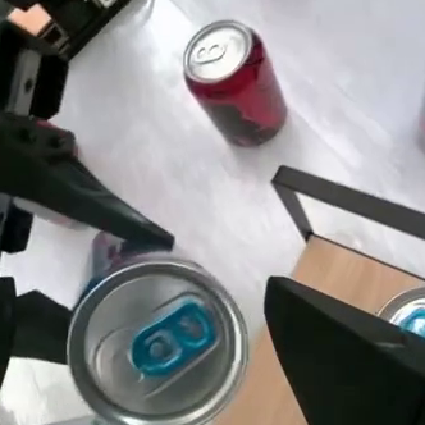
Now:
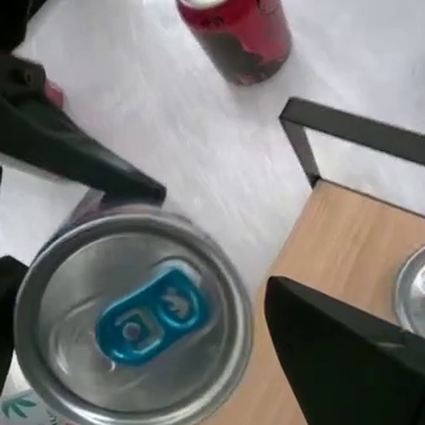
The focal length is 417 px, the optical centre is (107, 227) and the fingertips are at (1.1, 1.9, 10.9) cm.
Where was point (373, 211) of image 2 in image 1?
[360, 265]
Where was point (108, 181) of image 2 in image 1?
[131, 227]
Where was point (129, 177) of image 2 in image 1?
[146, 228]
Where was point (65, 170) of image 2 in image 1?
[97, 223]
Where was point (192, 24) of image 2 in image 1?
[198, 95]
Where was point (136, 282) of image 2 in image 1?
[160, 312]
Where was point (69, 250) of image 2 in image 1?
[111, 287]
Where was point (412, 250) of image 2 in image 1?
[389, 297]
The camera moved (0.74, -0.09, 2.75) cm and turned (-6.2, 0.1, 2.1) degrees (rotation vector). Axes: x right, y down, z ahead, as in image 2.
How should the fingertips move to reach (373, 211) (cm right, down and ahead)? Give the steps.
Match in image 1: (360, 265)
Lens distortion: small
With the camera's turn undone = (360, 265) rotated by (6.2, -0.1, -2.1) degrees = (359, 211)
Shift in x = 359 − 373 = -14 px
Pixels from centre = 359 − 107 = 252 px
Depth = (focal length × move right − pixels from centre × move ahead) ÷ shift = (417 × 0.74 − 252 × 2.75) ÷ (-14) = (308.58 − 693) ÷ (-14) = -384.42 ÷ (-14) = 27.5 cm
Right of the camera ≈ 17.8 cm
Down from the camera ≈ -1.1 cm
Offset = (right, down, depth) − fingertips = (17.8, -1.1, 27.5) − (1.1, 1.9, 10.9) = (16.7, -3.0, 16.6) cm
Would the fingertips close on that exact spot? no
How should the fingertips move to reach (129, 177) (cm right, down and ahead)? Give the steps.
Match in image 1: (146, 228)
Lens distortion: small
With the camera's turn undone = (146, 228) rotated by (6.2, -0.1, -2.1) degrees = (145, 181)
Shift in x = 145 − 129 = 16 px
Pixels from centre = 145 − 107 = 38 px
Depth = (focal length × move right − pixels from centre × move ahead) ÷ shift = (417 × 0.74 − 38 × 2.75) ÷ 16 = (308.58 − 104.5) ÷ 16 = 204.08 ÷ 16 = 12.8 cm
Right of the camera = (x − centre x) × depth ÷ focal length = (129 − 107) × 12.8 ÷ 417 = 0.7 cm
Down from the camera = (y − centre y) × depth ÷ focal length = (177 − 227) × 12.8 ÷ 417 = -1.5 cm
Offset = (right, down, depth) − fingertips = (0.7, -1.5, 12.8) − (1.1, 1.9, 10.9) = (-0.4, -3.4, 1.9) cm
Would the fingertips close on that exact spot? no
